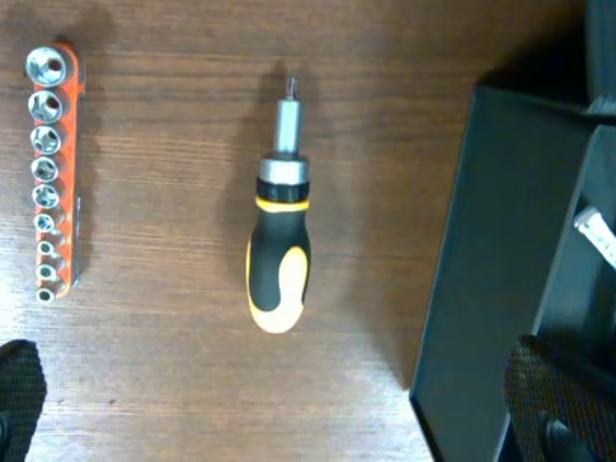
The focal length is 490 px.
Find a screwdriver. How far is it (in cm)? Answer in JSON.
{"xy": [280, 245], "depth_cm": 21.8}
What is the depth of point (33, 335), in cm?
26.1
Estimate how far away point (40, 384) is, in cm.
9.5
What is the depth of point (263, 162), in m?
0.216
